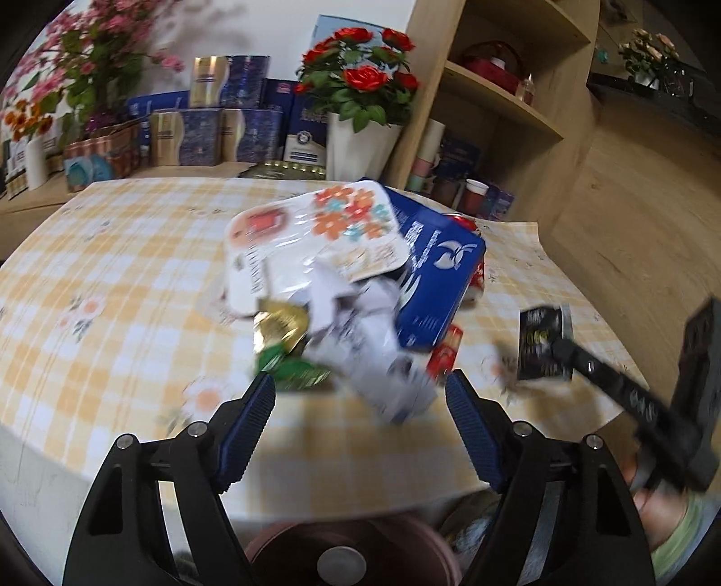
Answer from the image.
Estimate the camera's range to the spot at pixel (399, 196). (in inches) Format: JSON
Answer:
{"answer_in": 11.0}
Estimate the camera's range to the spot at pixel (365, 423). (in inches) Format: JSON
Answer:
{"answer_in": 7.4}
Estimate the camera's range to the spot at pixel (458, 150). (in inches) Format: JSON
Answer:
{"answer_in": 31.6}
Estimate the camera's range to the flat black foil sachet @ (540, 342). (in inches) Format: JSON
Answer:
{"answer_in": 7.4}
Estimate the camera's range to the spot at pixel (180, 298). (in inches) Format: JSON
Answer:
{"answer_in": 9.0}
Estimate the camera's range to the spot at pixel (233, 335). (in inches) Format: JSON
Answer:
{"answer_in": 8.5}
